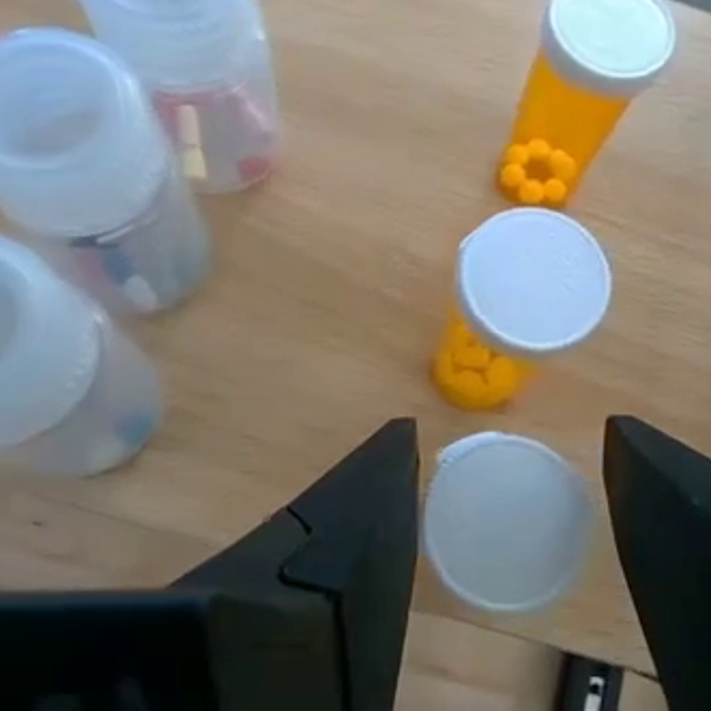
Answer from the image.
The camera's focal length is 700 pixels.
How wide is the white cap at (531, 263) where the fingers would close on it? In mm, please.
26 mm
